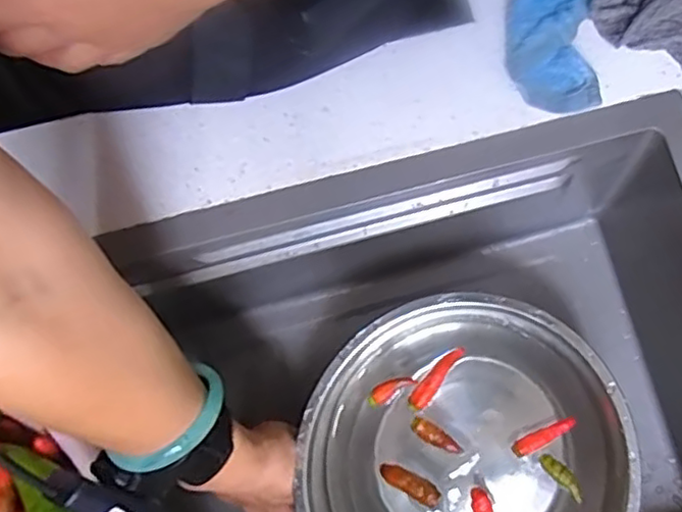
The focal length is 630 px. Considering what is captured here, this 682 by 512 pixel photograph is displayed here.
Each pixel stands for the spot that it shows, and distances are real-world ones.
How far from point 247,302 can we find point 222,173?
193 millimetres

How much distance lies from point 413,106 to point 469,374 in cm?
24.9

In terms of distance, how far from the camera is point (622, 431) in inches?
17.72

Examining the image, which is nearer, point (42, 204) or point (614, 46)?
point (42, 204)

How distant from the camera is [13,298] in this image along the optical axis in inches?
11.45

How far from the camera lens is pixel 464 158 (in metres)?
0.410

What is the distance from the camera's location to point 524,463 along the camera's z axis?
0.551 metres

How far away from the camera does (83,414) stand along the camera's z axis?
332 mm

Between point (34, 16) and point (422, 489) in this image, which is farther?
point (422, 489)

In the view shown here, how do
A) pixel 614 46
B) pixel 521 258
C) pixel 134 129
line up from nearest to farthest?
1. pixel 614 46
2. pixel 134 129
3. pixel 521 258

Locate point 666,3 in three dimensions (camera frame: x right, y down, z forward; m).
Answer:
(0.215, -0.168, 0.375)

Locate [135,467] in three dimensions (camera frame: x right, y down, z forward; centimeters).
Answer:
(-11.1, 11.9, 40.1)

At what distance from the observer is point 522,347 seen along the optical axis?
0.521 meters

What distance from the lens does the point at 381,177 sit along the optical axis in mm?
426

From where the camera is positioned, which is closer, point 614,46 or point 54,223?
point 54,223

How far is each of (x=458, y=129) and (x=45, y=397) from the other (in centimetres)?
27.5

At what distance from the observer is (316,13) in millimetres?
347

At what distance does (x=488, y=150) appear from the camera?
0.402 metres

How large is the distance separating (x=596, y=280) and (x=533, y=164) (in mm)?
212

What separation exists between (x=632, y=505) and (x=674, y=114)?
0.283 metres

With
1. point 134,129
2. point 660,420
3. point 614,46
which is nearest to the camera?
point 614,46

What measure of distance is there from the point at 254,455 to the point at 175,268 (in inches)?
5.44

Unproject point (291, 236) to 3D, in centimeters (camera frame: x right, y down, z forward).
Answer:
(-3.1, -1.5, 45.5)
